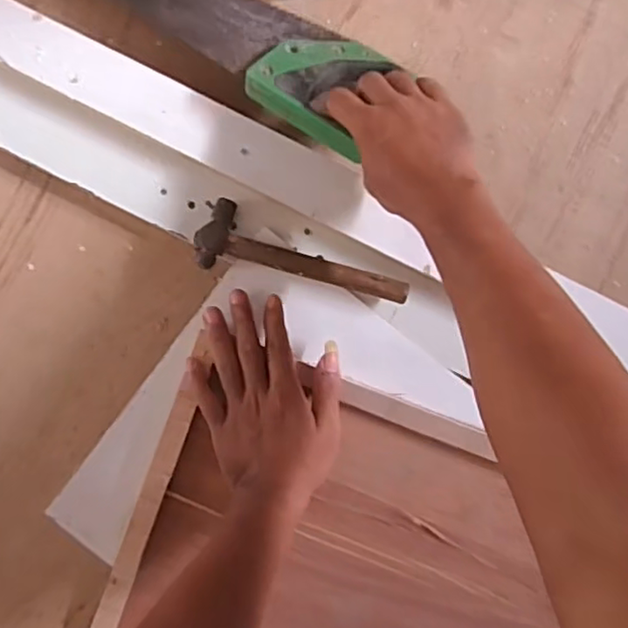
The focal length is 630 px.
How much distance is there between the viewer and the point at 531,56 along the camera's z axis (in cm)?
59.7

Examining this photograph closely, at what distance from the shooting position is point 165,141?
55.3cm

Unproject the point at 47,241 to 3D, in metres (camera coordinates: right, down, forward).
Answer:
(-0.242, -0.066, 0.582)

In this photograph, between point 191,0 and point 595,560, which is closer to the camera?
point 595,560

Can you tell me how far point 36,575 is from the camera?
0.570 meters

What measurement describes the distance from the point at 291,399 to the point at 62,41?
365 millimetres

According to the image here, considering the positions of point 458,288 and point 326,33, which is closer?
point 458,288

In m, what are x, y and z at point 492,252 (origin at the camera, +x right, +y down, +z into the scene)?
(0.114, -0.039, 0.399)

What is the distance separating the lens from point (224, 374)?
0.543 meters

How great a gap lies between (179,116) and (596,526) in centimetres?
44.7

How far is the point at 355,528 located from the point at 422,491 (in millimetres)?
69

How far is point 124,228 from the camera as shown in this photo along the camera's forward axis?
1.907ft

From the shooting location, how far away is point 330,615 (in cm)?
56.6

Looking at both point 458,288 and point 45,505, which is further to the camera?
point 45,505

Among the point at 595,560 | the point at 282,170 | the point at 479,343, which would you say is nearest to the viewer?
the point at 595,560

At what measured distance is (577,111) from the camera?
593 millimetres

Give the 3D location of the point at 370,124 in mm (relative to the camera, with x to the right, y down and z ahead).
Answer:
(43, -144, 476)

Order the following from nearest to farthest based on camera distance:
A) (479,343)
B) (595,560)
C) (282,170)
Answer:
(595,560) < (479,343) < (282,170)

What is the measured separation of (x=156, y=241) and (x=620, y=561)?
1.469ft

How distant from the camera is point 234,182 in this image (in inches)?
22.05

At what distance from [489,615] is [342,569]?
0.458ft

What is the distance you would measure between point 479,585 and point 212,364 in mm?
310

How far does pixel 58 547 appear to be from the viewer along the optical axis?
0.573 m
